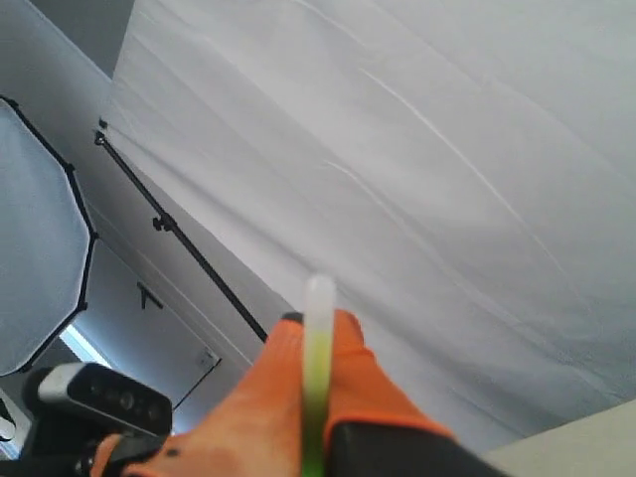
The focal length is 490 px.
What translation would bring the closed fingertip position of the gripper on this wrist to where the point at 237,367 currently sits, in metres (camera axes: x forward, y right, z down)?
(1.541, -0.267, 0.474)

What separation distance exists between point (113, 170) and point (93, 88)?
0.237m

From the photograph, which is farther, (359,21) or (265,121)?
(265,121)

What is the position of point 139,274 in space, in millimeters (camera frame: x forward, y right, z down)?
(1844, -662, 215)

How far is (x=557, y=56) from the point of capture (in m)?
0.584

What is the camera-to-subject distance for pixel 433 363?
0.938 meters

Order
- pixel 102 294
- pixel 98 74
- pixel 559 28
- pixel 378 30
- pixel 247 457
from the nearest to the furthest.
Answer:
1. pixel 247 457
2. pixel 559 28
3. pixel 378 30
4. pixel 98 74
5. pixel 102 294

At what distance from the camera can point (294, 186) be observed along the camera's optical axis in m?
0.930

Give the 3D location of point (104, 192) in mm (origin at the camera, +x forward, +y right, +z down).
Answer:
(1507, -647, -77)

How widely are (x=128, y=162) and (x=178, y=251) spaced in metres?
0.332

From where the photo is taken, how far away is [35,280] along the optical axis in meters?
1.242

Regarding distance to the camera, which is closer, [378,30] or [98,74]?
[378,30]

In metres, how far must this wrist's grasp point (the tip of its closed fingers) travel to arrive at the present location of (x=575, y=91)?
0.592

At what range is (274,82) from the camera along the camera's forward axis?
2.747ft

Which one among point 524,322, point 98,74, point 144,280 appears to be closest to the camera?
point 524,322

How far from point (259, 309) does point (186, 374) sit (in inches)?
38.23

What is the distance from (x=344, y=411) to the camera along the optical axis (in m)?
0.075

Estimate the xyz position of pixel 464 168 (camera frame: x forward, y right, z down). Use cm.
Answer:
(71.8, 21.7, -7.2)

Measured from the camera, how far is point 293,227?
3.236 ft

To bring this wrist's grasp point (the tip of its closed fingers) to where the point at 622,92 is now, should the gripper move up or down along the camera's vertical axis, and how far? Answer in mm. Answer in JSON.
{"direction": "up", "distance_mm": 174}

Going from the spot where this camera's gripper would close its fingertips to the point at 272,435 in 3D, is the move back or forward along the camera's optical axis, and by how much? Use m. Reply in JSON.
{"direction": "back", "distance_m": 0.053}

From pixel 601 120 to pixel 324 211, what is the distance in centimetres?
47.3

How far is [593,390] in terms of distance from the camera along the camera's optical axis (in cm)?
76.0

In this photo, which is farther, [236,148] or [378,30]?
[236,148]

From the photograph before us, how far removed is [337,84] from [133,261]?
126.4 cm

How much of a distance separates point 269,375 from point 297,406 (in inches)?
0.42

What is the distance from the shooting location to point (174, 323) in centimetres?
188.2
